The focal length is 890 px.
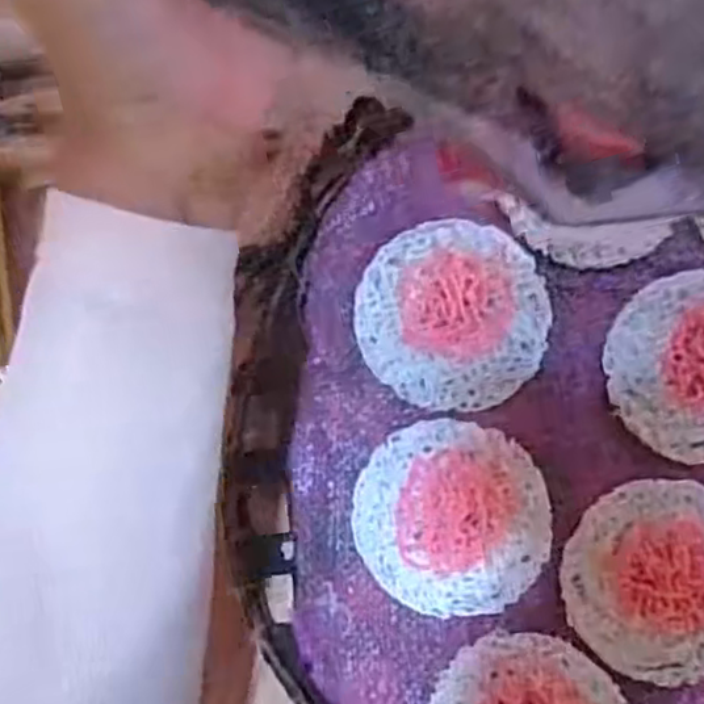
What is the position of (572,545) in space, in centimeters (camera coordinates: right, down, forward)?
(9.1, 8.1, 37.4)

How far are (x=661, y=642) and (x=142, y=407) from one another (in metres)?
0.238

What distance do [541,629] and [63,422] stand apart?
22.4 centimetres

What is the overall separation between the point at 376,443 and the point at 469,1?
216 millimetres

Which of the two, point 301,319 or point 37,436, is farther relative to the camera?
point 301,319

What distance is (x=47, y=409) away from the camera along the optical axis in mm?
245

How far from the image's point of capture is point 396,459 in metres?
0.377

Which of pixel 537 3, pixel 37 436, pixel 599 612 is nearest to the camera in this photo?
pixel 537 3

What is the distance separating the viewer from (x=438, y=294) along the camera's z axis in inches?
15.23

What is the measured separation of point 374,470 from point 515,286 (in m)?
0.099

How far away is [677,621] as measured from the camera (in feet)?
1.206

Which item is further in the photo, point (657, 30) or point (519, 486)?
point (519, 486)

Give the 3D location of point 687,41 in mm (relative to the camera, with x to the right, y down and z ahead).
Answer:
(72, -67, 207)

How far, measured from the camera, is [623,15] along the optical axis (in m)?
0.203

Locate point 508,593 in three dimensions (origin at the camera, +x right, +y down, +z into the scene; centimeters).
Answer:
(6.5, 10.0, 36.9)

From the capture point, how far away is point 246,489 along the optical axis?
1.225 feet

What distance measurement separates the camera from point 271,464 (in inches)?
14.84

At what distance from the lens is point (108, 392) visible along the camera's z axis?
0.821 ft

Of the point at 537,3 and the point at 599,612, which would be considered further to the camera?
the point at 599,612

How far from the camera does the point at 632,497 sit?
1.236 feet

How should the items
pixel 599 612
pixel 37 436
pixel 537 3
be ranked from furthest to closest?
pixel 599 612 > pixel 37 436 > pixel 537 3

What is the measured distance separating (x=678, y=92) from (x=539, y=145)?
0.049 meters

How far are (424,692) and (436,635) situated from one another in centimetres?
2.4
